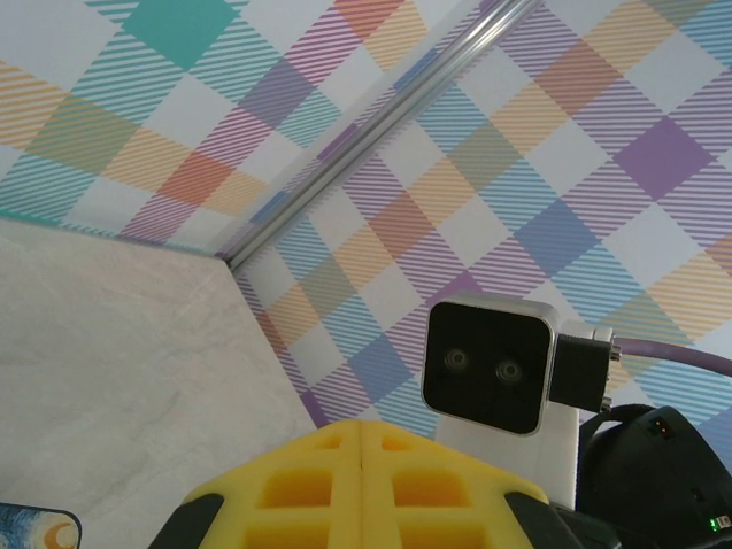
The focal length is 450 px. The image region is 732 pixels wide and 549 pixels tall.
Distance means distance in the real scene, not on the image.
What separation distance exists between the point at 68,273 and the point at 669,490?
0.592 m

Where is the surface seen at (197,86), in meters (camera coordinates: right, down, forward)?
(-0.206, -0.229, 0.543)

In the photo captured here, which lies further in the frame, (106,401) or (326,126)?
(326,126)

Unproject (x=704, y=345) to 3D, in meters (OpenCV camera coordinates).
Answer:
(0.454, 0.095, 0.605)

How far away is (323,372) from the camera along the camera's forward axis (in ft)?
2.684

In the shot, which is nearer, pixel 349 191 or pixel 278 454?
pixel 278 454

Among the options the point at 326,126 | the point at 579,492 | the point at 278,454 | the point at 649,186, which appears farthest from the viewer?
the point at 326,126

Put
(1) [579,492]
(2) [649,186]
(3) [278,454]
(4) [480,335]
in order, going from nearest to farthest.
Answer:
(3) [278,454] < (4) [480,335] < (1) [579,492] < (2) [649,186]

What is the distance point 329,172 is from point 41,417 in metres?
0.576

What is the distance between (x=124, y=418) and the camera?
462 mm

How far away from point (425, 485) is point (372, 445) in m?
0.011

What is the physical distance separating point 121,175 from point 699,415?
2.723 ft

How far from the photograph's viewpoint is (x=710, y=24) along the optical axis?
25.09 inches

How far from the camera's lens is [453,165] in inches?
30.01

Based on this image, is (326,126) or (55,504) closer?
(55,504)

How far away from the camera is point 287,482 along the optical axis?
70 mm

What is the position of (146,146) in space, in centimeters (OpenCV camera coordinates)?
(-28.1, -16.4, 57.0)

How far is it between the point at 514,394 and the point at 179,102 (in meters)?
0.545

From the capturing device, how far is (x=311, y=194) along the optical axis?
835mm

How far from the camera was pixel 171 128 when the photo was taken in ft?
1.871

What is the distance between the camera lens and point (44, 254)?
1.690 feet

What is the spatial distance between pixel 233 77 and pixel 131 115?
0.132 m

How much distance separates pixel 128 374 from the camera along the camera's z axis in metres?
0.502
